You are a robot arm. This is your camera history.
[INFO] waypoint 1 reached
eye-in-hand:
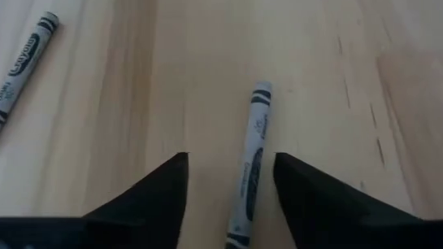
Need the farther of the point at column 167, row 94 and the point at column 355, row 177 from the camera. the point at column 167, row 94
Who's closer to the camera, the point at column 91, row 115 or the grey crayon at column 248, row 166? the grey crayon at column 248, row 166
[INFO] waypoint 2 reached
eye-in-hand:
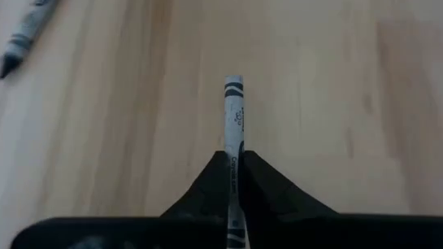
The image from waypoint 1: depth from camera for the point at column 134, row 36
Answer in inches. approx. 5.5 inches
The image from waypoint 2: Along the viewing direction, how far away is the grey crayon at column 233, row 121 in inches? approx. 4.3 inches
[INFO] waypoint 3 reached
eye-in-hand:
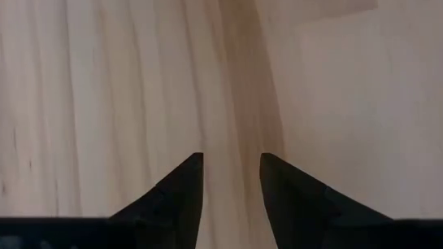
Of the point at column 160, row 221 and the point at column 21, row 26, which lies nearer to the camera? the point at column 160, row 221
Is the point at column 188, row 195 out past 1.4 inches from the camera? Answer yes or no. yes
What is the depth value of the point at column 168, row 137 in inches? approx. 6.8 inches
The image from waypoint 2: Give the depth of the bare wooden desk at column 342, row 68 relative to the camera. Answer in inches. approx. 5.2 inches
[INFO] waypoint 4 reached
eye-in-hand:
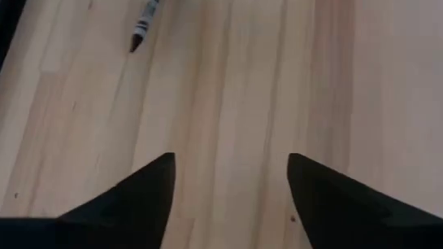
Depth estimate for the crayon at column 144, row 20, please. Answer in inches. approx. 7.8 inches
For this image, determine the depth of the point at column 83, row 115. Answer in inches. approx. 7.6 inches
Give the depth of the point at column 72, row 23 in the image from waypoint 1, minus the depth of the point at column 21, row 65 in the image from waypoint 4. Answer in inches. -2.4 inches
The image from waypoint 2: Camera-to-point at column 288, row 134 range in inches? approx. 4.9 inches
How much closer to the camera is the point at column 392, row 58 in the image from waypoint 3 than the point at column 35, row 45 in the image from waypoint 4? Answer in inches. 2.4 inches
